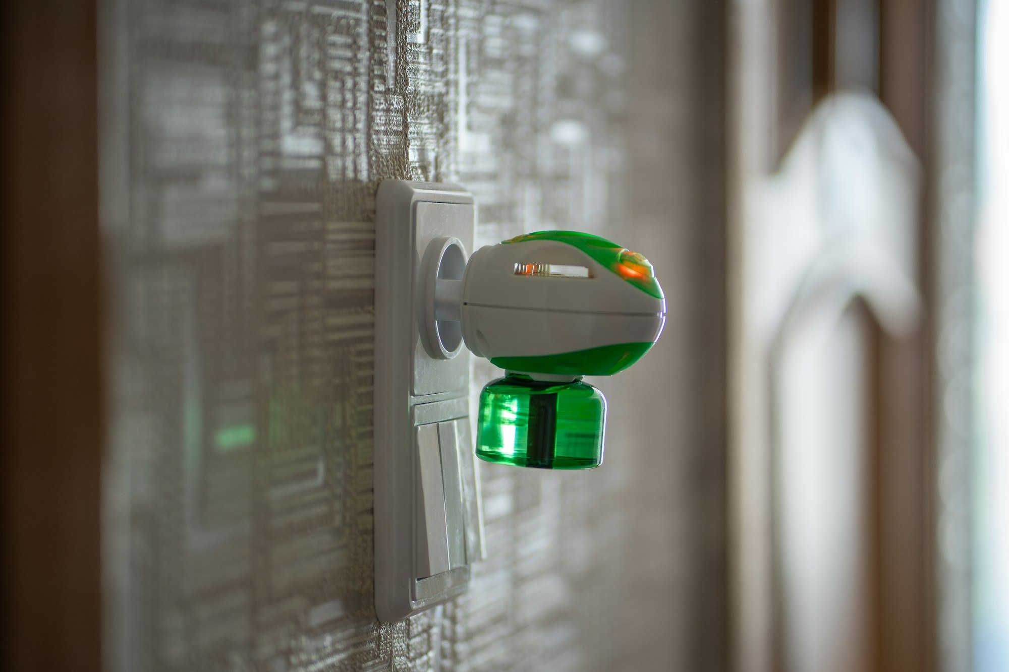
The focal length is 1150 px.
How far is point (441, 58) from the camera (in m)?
0.444
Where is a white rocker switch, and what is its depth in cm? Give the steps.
Position in the image: (430, 505)
Opposite edges: (428, 425), (432, 574)
Size in pixels = sqrt((432 - 428)**2 + (574 - 425)**2) = 149 px
True size ~ 5.3 cm
Depth = focal length * true size / size in pixels = 1150 * 5.3 / 149 = 40.9 cm
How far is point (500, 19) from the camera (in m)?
0.481
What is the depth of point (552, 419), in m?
0.376
